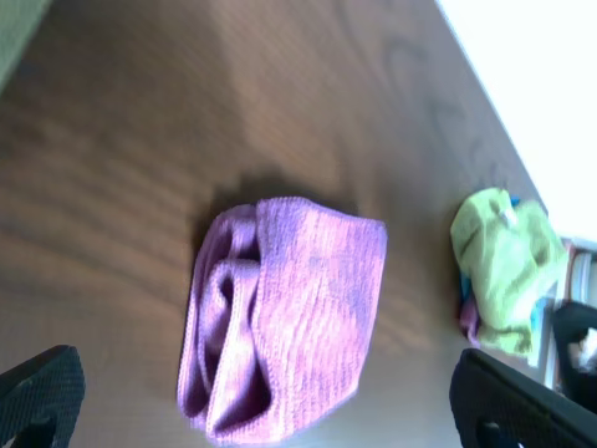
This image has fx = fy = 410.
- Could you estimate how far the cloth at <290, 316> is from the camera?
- That's 21.0 centimeters.
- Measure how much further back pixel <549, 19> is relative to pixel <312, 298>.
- Just about 23.2 centimeters.
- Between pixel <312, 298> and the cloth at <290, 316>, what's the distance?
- They're about 1.9 centimeters apart.
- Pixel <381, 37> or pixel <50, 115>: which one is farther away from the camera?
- pixel <381, 37>
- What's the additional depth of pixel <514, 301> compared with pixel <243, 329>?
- About 34.2 centimeters.
